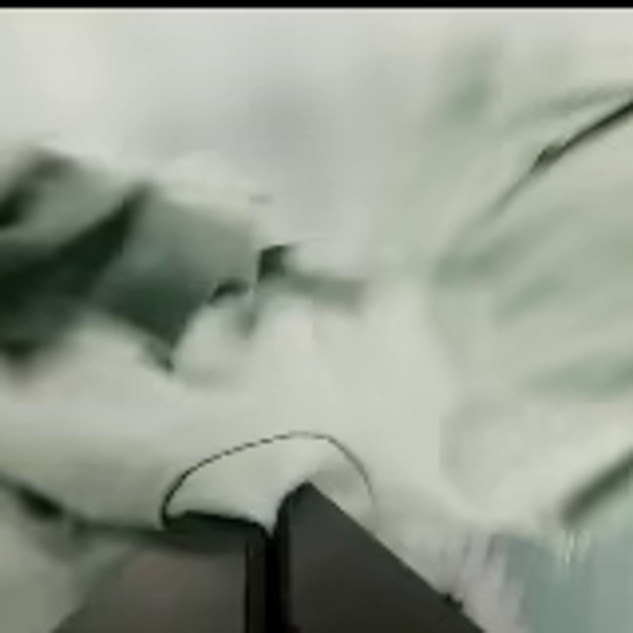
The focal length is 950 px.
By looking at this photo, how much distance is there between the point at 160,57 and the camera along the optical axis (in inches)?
19.41

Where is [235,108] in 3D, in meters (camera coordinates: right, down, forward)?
(-0.043, -0.111, 0.510)

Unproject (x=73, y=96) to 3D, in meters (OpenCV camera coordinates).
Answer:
(-0.119, -0.107, 0.464)

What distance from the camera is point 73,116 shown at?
0.462 meters

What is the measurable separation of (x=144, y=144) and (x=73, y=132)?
36mm

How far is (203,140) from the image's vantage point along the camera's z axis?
49.6 centimetres

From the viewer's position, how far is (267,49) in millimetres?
530

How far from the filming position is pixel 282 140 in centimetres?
51.8

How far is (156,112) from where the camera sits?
1.592 ft

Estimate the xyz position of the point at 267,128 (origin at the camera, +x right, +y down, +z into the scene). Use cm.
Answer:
(-2.7, -10.1, 51.6)

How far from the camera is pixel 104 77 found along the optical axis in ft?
1.557

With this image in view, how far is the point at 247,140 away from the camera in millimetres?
509

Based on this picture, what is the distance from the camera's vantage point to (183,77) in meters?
0.498
